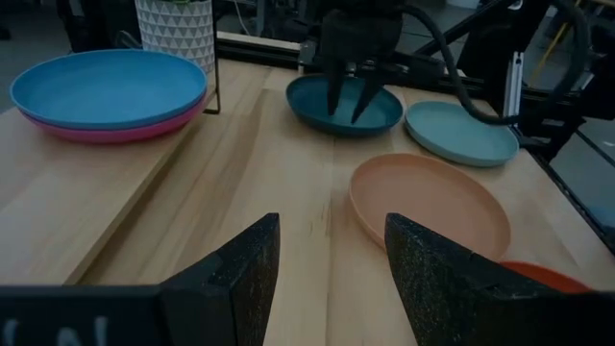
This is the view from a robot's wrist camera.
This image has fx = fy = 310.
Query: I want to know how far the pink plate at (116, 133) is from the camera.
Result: 303 mm
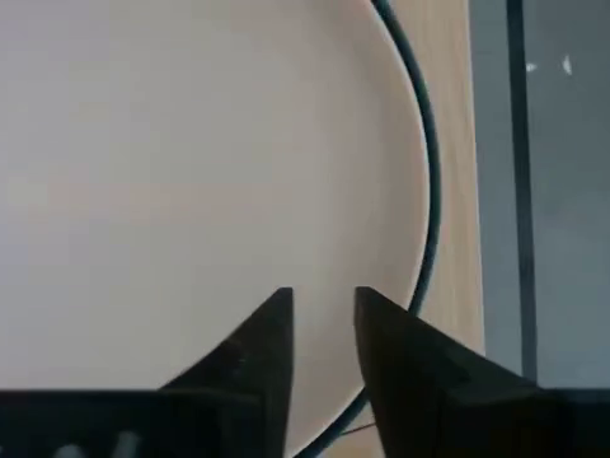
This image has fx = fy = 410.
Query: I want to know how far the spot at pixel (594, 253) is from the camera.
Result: 1414 mm
